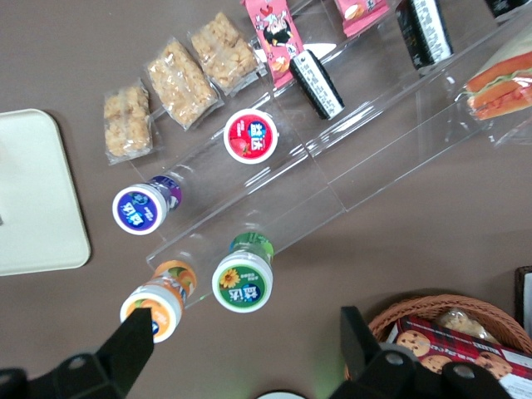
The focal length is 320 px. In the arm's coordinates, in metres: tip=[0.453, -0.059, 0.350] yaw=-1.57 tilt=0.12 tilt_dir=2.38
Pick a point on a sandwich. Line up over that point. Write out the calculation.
Sandwich: pixel (499, 91)
Going straight down, the gripper lands at: (282, 185)
Offset right in the picture ≈ 0.207 m
Offset up in the picture ≈ 0.115 m
Picture right, in the arm's axes = (cos(yaw), sin(yaw)) = (cos(-1.57), sin(-1.57)) = (0.001, -1.000)
Picture up, in the arm's axes = (-sin(yaw), cos(yaw)) = (1.000, 0.001)
Move = offset right · picture right + offset up · picture up = 0.207 · (0.001, -1.000) + 0.115 · (1.000, 0.001) = (0.115, -0.207) m
New position = tip + move = (0.453, -0.059) + (0.115, -0.207) = (0.568, -0.266) m
Distance to move = √(0.115² + (-0.207)²) = 0.237 m
Lined up before the move (within 0.02 m)? 0.237 ≥ 0.02, so no
